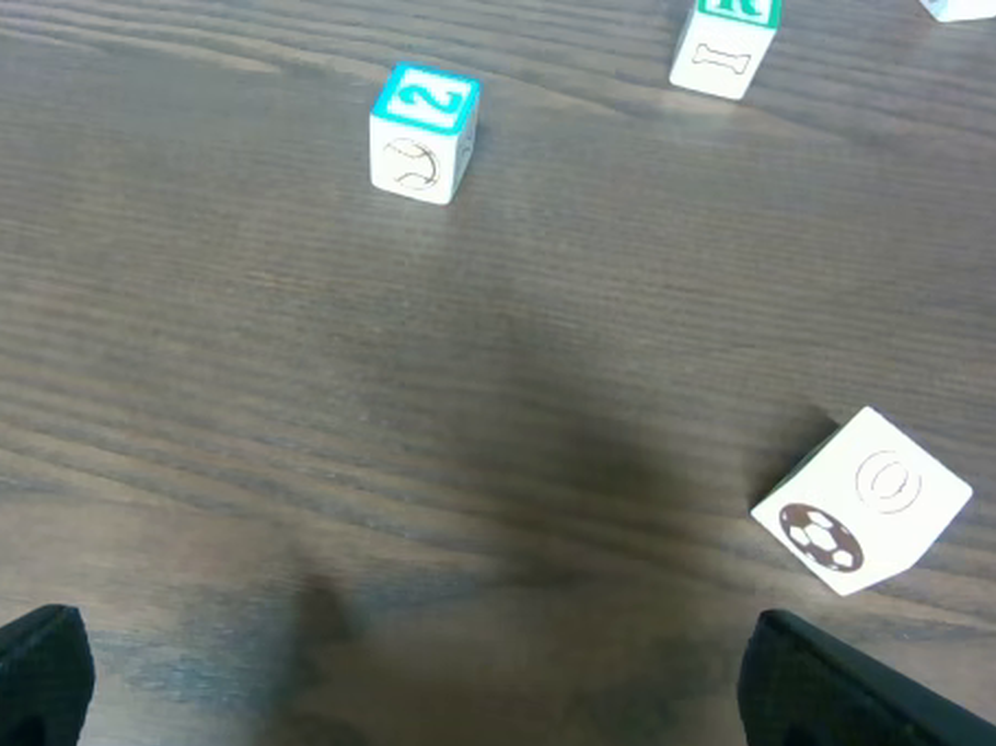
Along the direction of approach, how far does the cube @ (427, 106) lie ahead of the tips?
0.171 m.

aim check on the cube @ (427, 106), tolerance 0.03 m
Nope.

